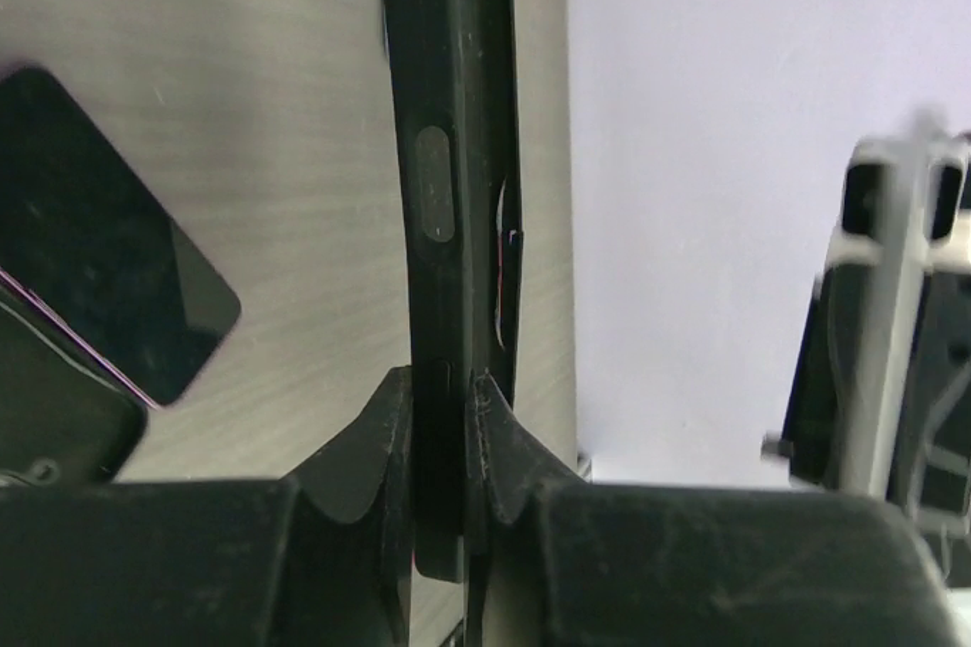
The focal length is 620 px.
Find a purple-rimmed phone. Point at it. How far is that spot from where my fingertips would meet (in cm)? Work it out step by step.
Where the fingertips would meet: pixel (433, 382), depth ≈ 14.9 cm
Purple-rimmed phone: pixel (57, 235), depth ≈ 24.0 cm
Forward = object depth − fingertip depth = 24.0 − 14.9 = 9.1 cm
Right of the fingertips ≈ -15.0 cm
Down from the fingertips ≈ -4.7 cm
Distance = √(forward² + right² + down²) = √(9.1² + (-15.0)² + (-4.7)²) = 18.2 cm
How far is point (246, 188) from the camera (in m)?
0.33
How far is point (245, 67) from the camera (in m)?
0.33
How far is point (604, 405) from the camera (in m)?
0.86
